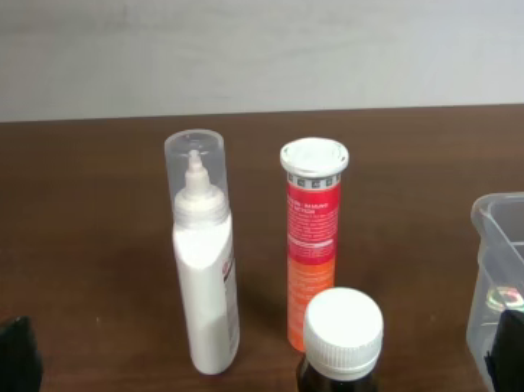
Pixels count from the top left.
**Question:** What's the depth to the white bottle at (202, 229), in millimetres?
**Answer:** 243 millimetres

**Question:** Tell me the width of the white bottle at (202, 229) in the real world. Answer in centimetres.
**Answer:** 2.9 centimetres

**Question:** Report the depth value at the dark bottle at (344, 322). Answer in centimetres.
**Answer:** 17.5 centimetres

